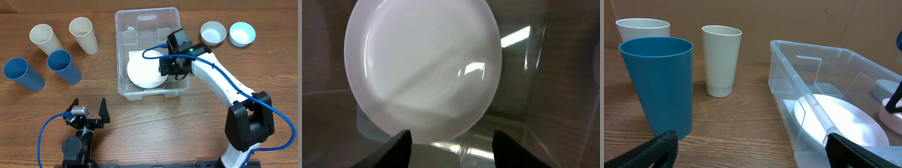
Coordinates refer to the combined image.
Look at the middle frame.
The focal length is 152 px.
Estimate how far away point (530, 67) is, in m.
0.167
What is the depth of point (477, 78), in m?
0.179
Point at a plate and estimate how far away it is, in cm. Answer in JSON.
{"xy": [423, 65], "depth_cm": 19.3}
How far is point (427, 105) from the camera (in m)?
0.193
